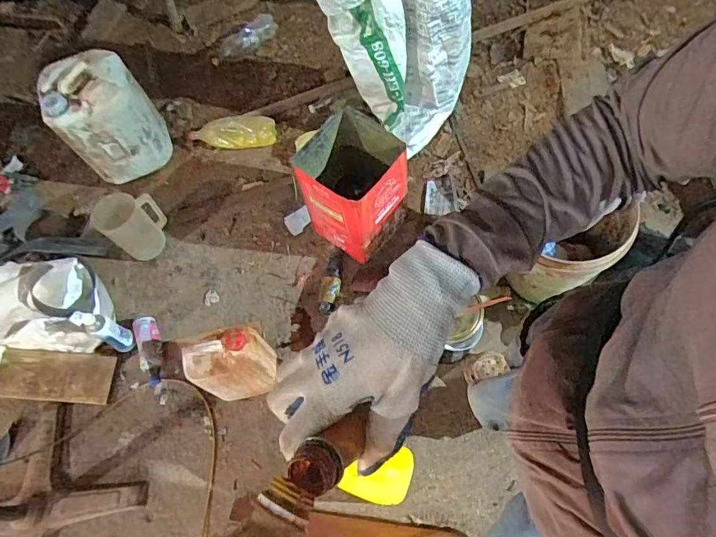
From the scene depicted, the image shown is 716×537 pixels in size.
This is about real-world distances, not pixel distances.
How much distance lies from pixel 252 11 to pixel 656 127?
195.9 centimetres

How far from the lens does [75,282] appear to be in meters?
1.471

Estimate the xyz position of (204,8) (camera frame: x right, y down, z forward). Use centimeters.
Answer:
(-61.0, -104.0, 194.8)

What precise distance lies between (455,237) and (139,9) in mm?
2192

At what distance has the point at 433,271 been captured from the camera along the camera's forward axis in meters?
0.288

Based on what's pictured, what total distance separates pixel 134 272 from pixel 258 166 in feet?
1.730

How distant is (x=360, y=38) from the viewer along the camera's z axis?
1.337m

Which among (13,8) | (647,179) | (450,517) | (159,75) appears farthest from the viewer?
(13,8)

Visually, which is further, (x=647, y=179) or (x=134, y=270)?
(x=134, y=270)

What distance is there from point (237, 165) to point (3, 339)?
2.775 ft

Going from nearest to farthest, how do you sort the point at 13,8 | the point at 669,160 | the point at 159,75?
the point at 669,160 < the point at 159,75 < the point at 13,8

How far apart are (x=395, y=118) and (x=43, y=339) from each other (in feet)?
4.050

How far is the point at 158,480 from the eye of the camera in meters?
1.260

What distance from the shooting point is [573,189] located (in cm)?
30.9

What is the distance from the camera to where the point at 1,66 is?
76.06 inches

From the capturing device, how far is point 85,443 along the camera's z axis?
4.357ft

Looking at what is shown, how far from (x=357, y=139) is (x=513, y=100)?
27.82 inches

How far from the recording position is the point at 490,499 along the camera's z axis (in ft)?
3.796

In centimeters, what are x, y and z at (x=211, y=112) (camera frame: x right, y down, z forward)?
(-52.8, -56.6, 176.1)

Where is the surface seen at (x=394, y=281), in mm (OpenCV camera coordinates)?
(24, 9, 307)

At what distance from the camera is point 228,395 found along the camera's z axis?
1262 millimetres

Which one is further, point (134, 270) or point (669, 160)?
point (134, 270)
